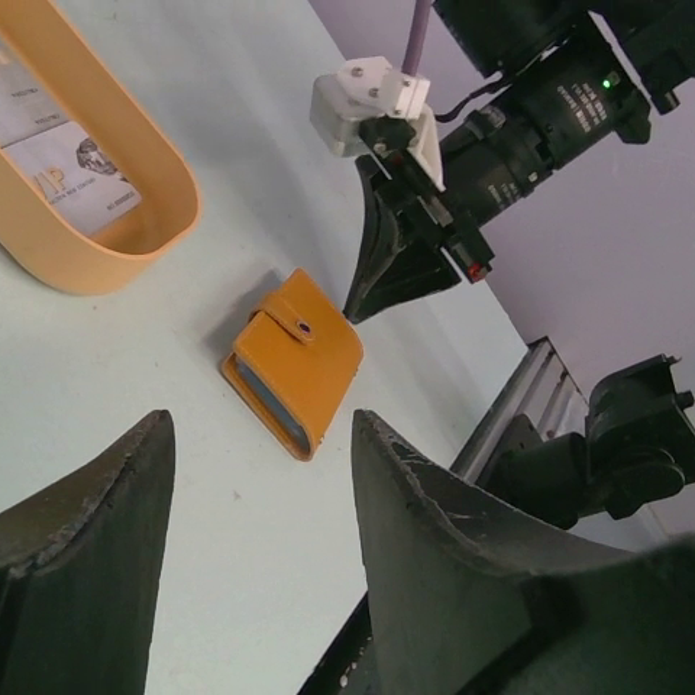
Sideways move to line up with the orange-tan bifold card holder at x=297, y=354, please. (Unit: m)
right 0.019m
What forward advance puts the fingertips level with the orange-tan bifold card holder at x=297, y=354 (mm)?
147mm
